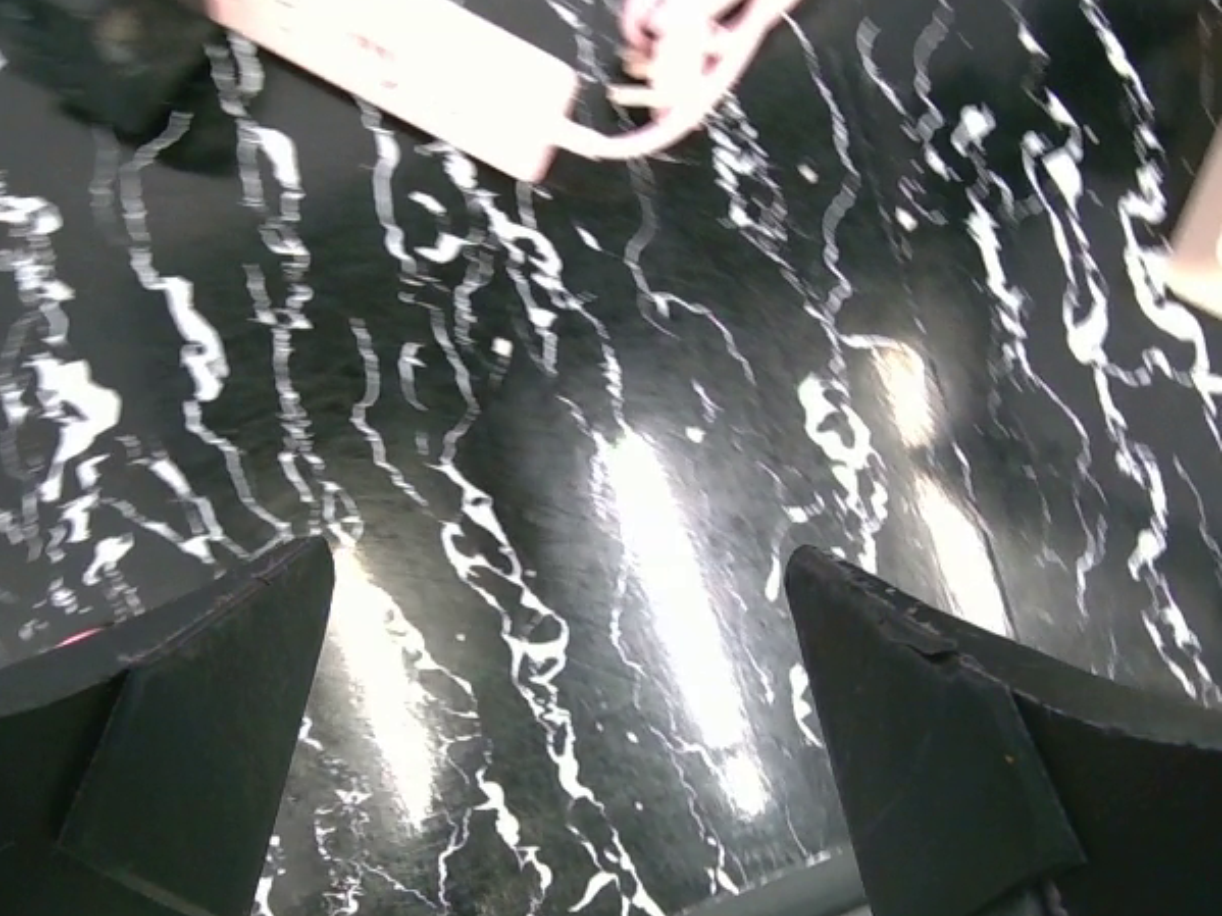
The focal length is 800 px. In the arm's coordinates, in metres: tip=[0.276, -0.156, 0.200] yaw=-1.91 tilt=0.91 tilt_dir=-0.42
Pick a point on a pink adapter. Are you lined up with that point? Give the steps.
Pink adapter: at (368, 29)
Spot straight below the gripper: (522, 527)
Error right in the image ≈ -0.061 m
Error up in the image ≈ 0.186 m
Image right, in the arm's axes = (cos(yaw), sin(yaw)) = (cos(-1.91), sin(-1.91)) = (-0.333, -0.943)
Image up, in the arm's axes = (-sin(yaw), cos(yaw)) = (0.943, -0.333)
Move = error right × image right + error up × image up = -0.061 × (-0.333, -0.943) + 0.186 × (0.943, -0.333) = (0.196, -0.004) m
Goal = tip + move = (0.276, -0.156) + (0.196, -0.004) = (0.472, -0.160) m
Length of the move = √(0.196² + (-0.004)²) = 0.196 m
Lined up (within 0.02 m)? 0.196 ≥ 0.02, so no
